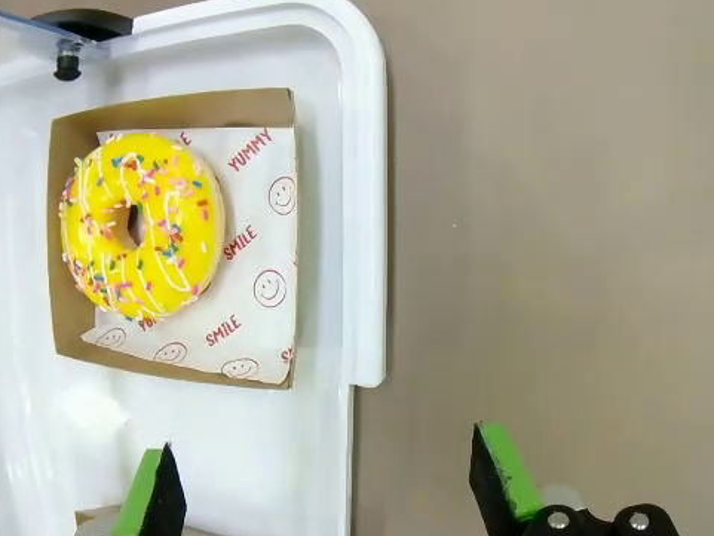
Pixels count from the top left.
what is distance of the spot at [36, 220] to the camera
About 29.5 cm.
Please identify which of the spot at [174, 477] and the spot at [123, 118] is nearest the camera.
The spot at [174, 477].
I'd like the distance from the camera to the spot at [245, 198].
About 25.7 cm.
